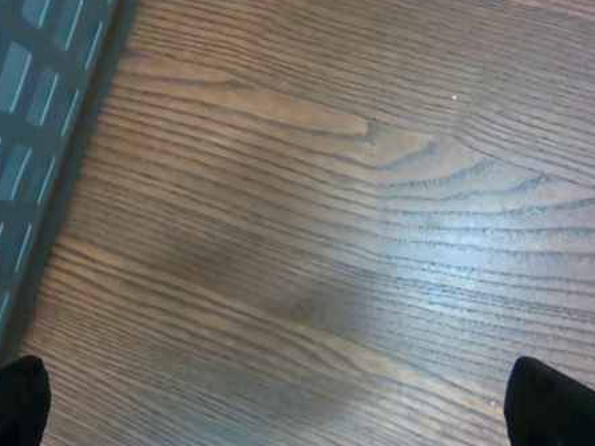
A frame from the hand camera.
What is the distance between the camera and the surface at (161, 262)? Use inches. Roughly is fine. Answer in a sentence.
It's roughly 10 inches from the lens.
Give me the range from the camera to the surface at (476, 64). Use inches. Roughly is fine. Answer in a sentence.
It's about 10 inches away.
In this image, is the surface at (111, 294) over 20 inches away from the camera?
no
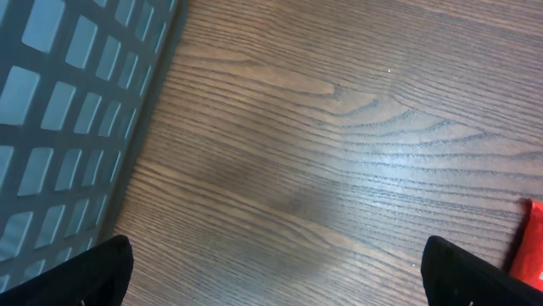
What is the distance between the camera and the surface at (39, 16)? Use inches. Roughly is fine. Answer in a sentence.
It's roughly 5 inches from the lens.
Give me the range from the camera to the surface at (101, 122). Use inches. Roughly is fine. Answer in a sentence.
It's about 7 inches away.
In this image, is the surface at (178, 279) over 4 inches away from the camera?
yes
